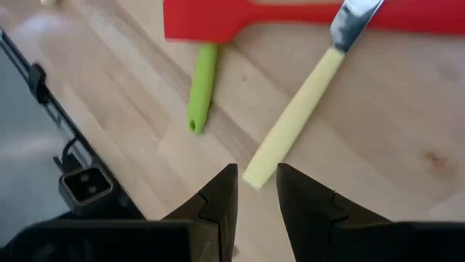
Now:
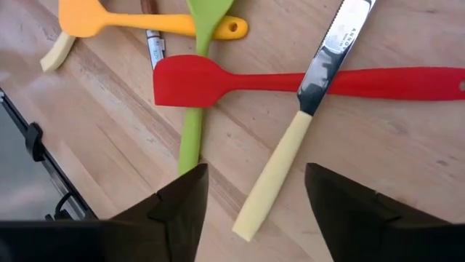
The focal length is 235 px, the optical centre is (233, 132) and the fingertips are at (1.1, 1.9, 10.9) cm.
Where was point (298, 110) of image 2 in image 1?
[329, 48]
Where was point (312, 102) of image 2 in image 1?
[347, 35]
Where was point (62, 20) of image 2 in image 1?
out of view
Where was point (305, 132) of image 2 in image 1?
[333, 75]
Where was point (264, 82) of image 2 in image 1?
[291, 13]
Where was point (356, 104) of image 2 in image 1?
[398, 43]
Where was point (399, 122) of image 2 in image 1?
[446, 62]
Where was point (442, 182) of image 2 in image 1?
out of view
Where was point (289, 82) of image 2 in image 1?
[322, 13]
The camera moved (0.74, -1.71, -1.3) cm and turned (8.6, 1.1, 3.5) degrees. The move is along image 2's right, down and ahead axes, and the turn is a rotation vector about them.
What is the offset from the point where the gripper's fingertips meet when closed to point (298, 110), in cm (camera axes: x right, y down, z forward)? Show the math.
In image 1: (329, 48)
Lens distortion: small
With the camera's turn undone = (329, 48) rotated by (-8.6, -1.1, -3.5) degrees = (316, 81)
Shift in y = 81 − 110 = -29 px
Pixels from centre = 81 − 132 = -51 px
Depth = (focal length × move down − pixels from centre × move ahead) ÷ shift = (235 × (-1.71) − (-51) × (-1.3)) ÷ (-29) = (-401.85 − 66.3) ÷ (-29) = -468.15 ÷ (-29) = 16.1 cm
Right of the camera = (x − centre x) × depth ÷ focal length = (298 − 233) × 16.1 ÷ 235 = 4.5 cm
Down from the camera = (y − centre y) × depth ÷ focal length = (110 − 132) × 16.1 ÷ 235 = -1.5 cm
From the fingertips = (right, down, depth) − fingertips = (4.5, -1.5, 16.1) − (1.1, 1.9, 10.9) = (3.4, -3.4, 5.2) cm
Between the fingers? no
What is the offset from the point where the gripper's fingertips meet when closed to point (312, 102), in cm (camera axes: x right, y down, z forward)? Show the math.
In image 1: (347, 35)
Lens distortion: small
With the camera's turn undone = (347, 35) rotated by (-8.6, -1.1, -3.5) degrees = (331, 69)
Shift in y = 69 − 102 = -33 px
Pixels from centre = 69 − 132 = -63 px
Depth = (focal length × move down − pixels from centre × move ahead) ÷ shift = (235 × (-1.71) − (-63) × (-1.3)) ÷ (-33) = (-401.85 − 81.9) ÷ (-33) = -483.75 ÷ (-33) = 14.7 cm
Right of the camera = (x − centre x) × depth ÷ focal length = (312 − 233) × 14.7 ÷ 235 = 4.9 cm
Down from the camera = (y − centre y) × depth ÷ focal length = (102 − 132) × 14.7 ÷ 235 = -1.9 cm
From the fingertips = (right, down, depth) − fingertips = (4.9, -1.9, 14.7) − (1.1, 1.9, 10.9) = (3.8, -3.8, 3.8) cm
Between the fingers? no
